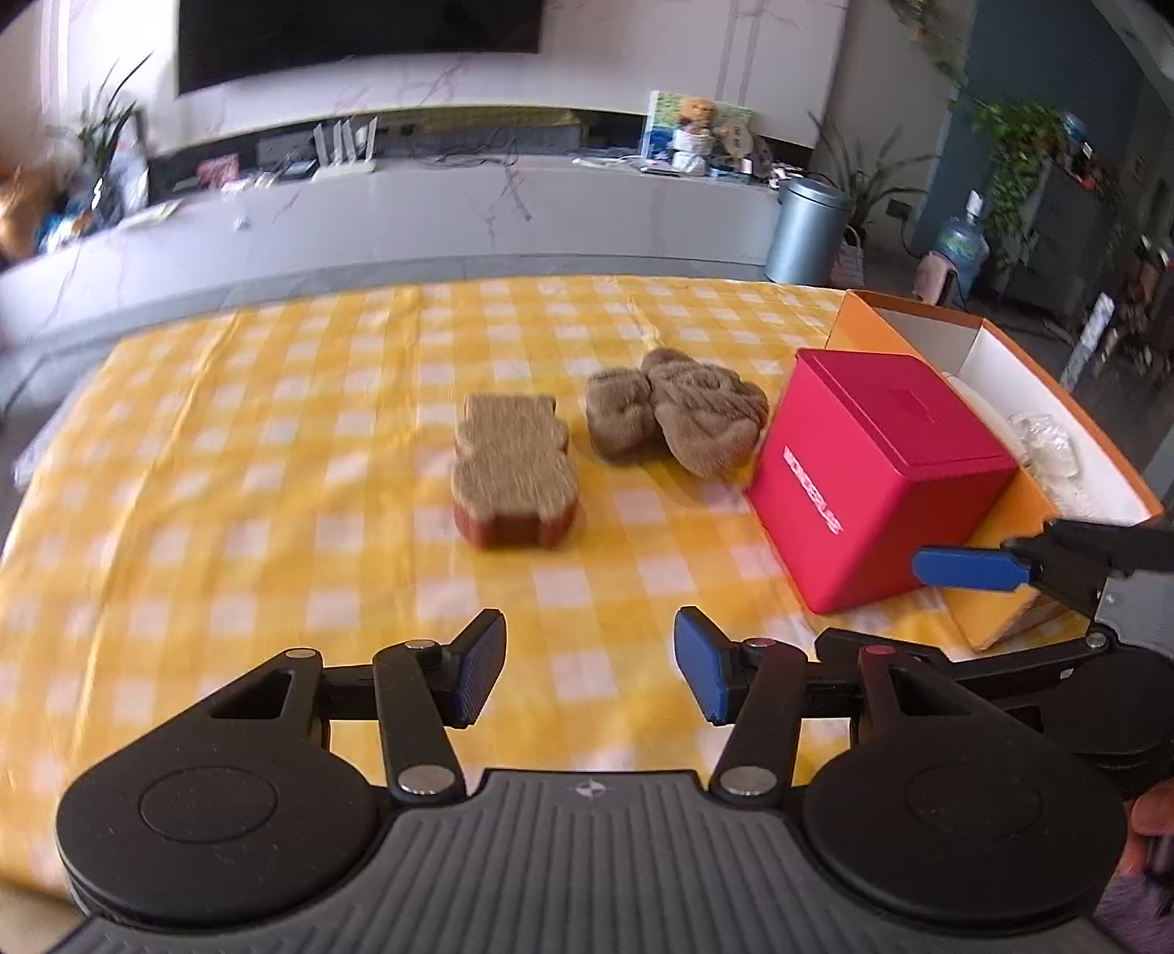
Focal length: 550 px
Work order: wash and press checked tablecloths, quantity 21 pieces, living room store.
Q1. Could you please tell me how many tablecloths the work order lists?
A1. 21 pieces

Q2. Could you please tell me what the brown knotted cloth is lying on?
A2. The brown knotted cloth is lying on a yellow and white checked tablecloth.

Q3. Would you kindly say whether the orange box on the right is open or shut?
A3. The orange box is open.

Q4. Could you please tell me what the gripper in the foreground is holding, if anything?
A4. Nothing; it's empty.

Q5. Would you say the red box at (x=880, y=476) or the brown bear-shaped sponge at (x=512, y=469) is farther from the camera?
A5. brown bear-shaped sponge

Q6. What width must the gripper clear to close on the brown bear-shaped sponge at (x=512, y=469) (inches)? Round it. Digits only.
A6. 3

